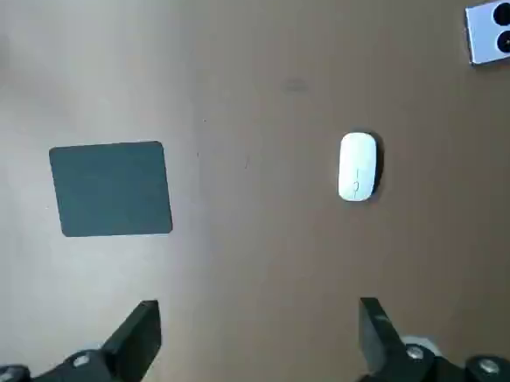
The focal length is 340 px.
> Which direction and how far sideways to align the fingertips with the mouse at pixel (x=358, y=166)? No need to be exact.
right 13 cm
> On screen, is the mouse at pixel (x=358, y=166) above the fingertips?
yes
